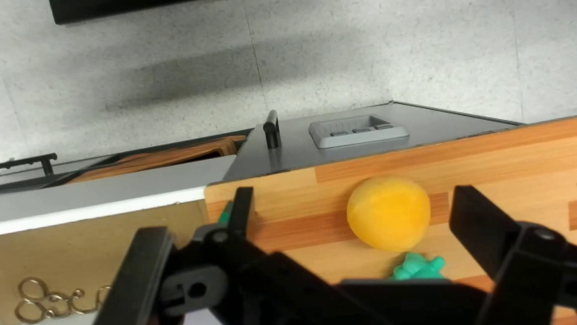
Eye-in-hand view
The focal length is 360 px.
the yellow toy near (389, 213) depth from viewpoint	304 mm
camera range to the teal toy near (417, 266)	324 mm
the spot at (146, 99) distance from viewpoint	905 mm
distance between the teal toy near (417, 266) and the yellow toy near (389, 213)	62 mm
